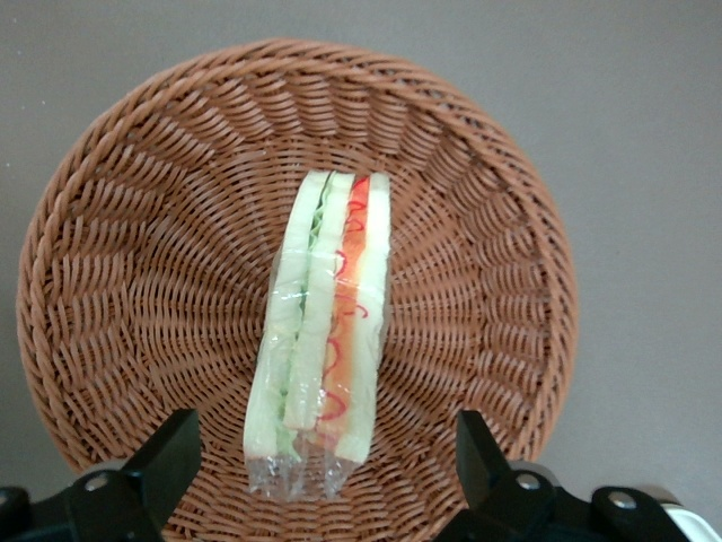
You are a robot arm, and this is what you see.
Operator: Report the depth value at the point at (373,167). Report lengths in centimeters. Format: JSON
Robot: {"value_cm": 25.8}
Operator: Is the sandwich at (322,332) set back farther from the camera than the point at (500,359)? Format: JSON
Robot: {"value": false}
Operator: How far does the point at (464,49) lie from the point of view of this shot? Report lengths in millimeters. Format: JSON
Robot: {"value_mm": 265}
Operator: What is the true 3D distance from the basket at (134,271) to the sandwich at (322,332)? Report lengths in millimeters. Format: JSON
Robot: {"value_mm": 153}
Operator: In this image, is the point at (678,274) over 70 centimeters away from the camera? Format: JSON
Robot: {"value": false}
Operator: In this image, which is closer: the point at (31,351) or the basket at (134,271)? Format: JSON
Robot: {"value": "point at (31,351)"}
